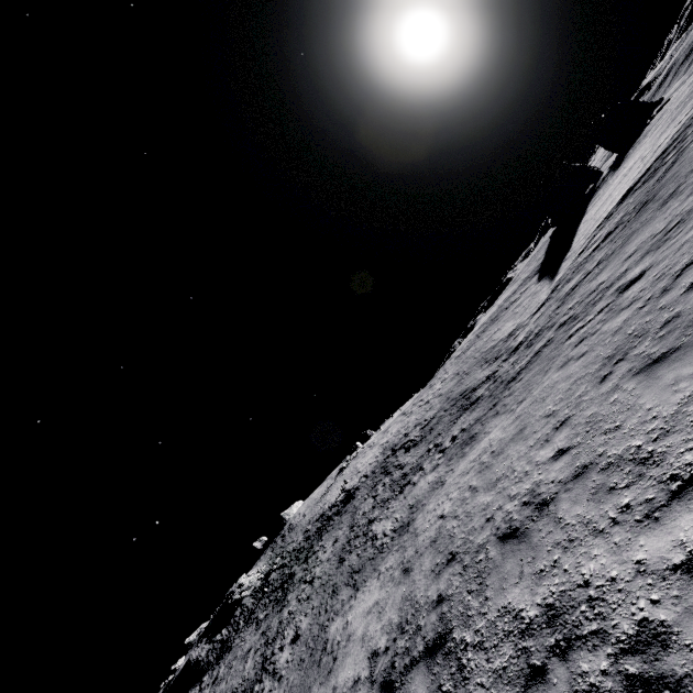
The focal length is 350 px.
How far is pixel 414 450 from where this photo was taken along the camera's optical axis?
25.4m

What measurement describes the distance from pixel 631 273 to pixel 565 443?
6588 mm

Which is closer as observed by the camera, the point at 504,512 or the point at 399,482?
the point at 504,512

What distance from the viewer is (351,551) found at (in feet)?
67.8

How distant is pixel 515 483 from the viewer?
8.08m

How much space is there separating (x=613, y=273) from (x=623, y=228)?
433cm

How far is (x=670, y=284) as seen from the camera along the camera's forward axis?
762 cm

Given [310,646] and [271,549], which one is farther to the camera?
[271,549]

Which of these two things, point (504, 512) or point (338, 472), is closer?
point (504, 512)

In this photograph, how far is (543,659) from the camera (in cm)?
411

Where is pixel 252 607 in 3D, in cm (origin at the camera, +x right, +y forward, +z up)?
(-1029, 3852, -2879)

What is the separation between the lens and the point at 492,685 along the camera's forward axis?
4581 millimetres

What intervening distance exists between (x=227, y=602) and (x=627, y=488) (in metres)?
58.2

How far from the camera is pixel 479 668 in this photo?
5.02 metres

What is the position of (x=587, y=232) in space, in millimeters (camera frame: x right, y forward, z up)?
(16151, 23536, 7570)

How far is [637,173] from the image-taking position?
20350mm

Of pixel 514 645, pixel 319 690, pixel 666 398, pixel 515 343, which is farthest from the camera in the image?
pixel 515 343

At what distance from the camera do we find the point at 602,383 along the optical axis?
24.7 feet

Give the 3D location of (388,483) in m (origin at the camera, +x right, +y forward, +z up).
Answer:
(3.04, 24.92, -9.76)

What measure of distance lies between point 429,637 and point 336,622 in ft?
34.6

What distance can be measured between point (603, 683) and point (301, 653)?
17934mm

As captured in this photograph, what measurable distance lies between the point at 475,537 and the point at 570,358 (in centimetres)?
590

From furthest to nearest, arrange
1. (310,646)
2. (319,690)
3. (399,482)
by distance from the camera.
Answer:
(399,482) → (310,646) → (319,690)
